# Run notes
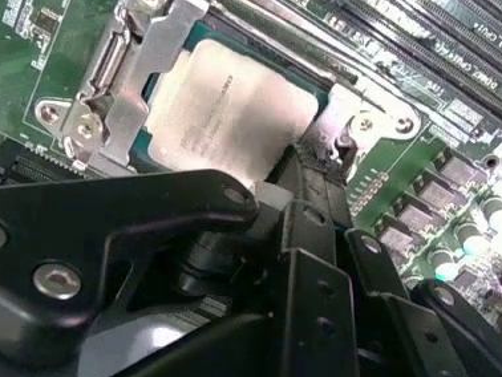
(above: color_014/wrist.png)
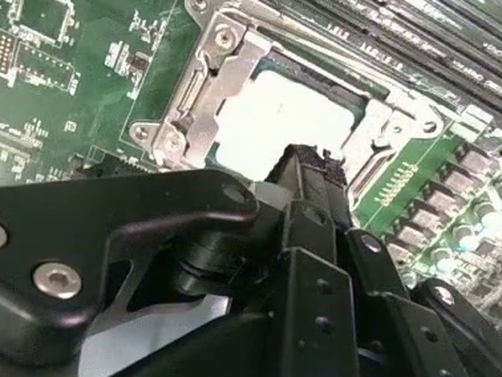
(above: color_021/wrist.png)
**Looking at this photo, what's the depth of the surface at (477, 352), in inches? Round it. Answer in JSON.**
{"estimate_in": 4}

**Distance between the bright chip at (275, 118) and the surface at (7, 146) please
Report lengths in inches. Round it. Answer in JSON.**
{"estimate_in": 4}

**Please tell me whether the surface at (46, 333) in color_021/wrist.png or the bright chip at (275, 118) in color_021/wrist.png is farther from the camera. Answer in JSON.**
{"estimate": "bright chip at (275, 118) in color_021/wrist.png"}

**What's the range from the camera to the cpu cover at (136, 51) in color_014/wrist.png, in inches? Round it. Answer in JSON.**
{"estimate_in": 6}

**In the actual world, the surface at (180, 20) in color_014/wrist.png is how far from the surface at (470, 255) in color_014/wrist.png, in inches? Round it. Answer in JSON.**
{"estimate_in": 5}

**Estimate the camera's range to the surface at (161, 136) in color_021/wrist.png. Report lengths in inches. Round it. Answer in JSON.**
{"estimate_in": 8}

